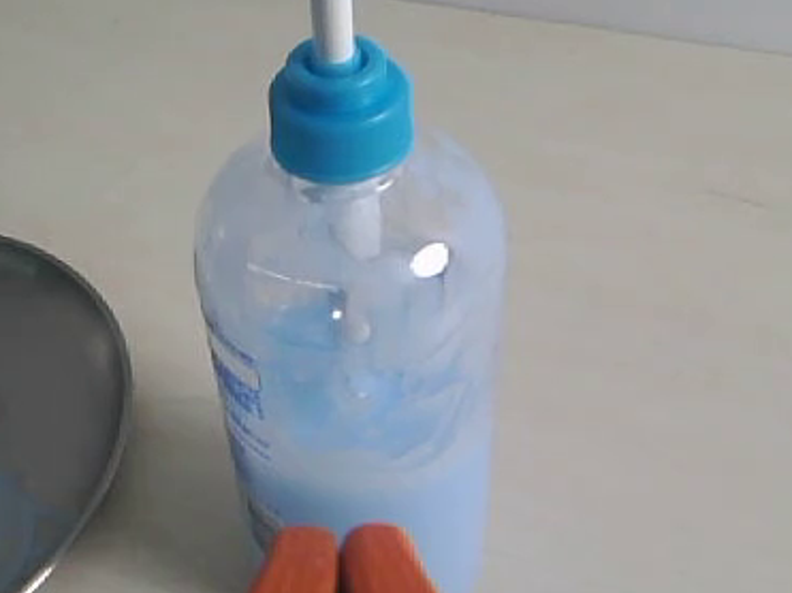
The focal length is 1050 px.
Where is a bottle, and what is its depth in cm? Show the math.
Pixel: (351, 233)
Endpoints: (194, 254), (495, 203)
Size in the image = √((495 - 194)² + (254 - 203)²) = 305 px
Real size ≈ 8.1 cm
Depth = focal length × real size / size in the image = 1050 × 8.1 / 305 = 27.9 cm
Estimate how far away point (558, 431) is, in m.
0.445
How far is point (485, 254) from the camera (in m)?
0.274
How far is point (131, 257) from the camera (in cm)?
53.7
